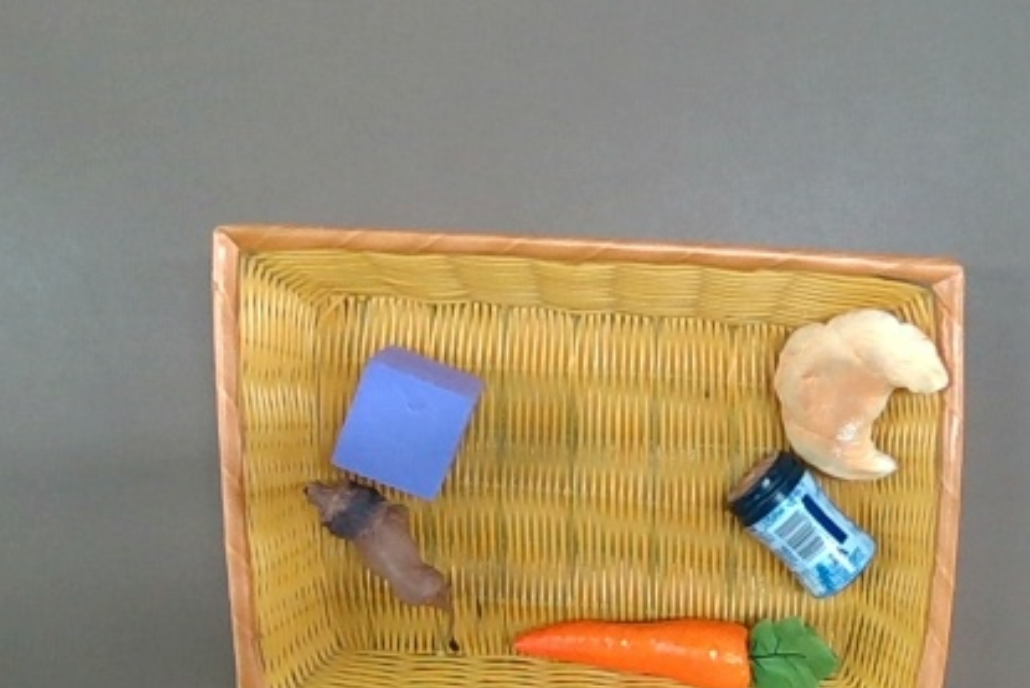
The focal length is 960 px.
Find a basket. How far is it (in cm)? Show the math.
Position in the image: (624, 358)
Opposite edges: (225, 485), (956, 519)
Size in the image = √((956 - 225)² + (519 - 485)²) = 732 px
Actual size ≈ 39.3 cm
Depth = focal length · actual size / size in the image = 960 · 39.3 / 732 = 51.5 cm
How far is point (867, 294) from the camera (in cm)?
51.1
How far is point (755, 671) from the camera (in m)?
0.559
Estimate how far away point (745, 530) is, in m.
0.573
